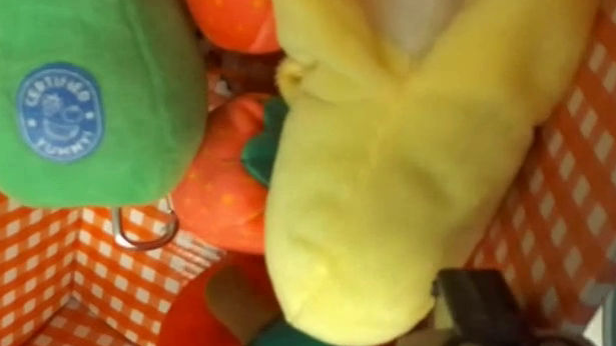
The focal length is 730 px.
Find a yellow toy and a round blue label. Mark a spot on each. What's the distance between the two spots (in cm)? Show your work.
Yellow toy: at (406, 141), depth: about 17.5 cm
Round blue label: at (59, 94), depth: about 18.6 cm
Offset across the image: about 8.8 cm
Depth offset = 18.6 - 17.5 = 1.1 cm
Distance = sqrt(offset across the image^2 + depth offset^2) = sqrt(8.8^2 + 1.1^2) = 8.9 cm
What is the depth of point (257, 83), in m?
0.236
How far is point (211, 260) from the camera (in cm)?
29.6
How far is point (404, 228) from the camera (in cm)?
17.5
